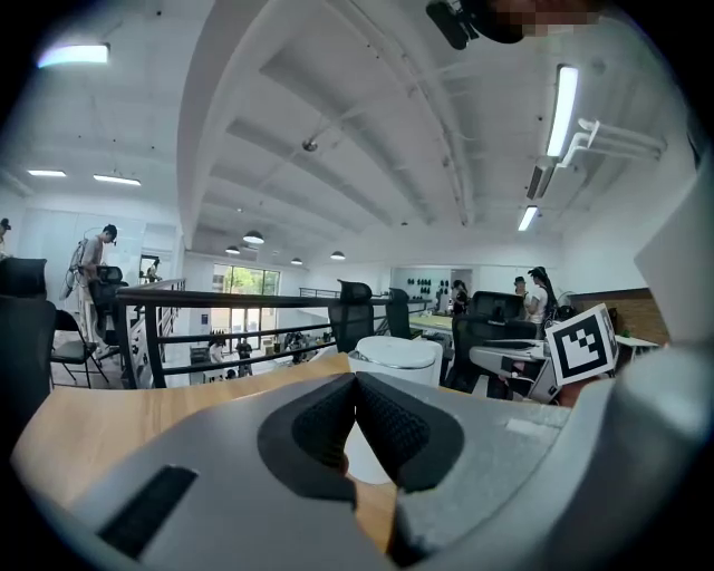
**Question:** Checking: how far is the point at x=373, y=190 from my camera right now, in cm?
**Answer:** 407.0cm or so.

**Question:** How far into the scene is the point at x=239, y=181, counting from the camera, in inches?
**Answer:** Depth: 126.9in.

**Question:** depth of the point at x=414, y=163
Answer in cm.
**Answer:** Approximately 281.1cm.

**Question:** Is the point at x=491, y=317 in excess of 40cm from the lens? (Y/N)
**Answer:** Y.

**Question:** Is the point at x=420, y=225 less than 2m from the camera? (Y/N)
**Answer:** N.

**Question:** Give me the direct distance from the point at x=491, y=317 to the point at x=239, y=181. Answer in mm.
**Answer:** About 5133mm apart.

